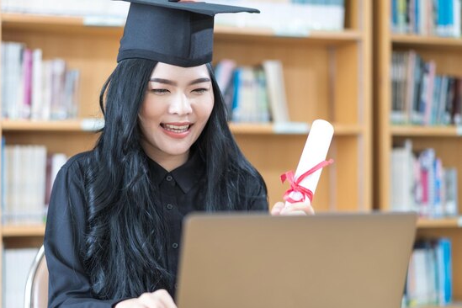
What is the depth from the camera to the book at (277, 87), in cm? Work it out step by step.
Edges: (271, 60), (282, 123)
Physical size across the line of sight: about 21.9 cm
Size in pixels = sqrt((282 - 271)^2 + (123 - 60)^2) = 64 px
Focal length: about 1260 px
Distance from the camera = focal length * physical size / size in pixels = 1260 * 21.9 / 64 = 431.2 cm
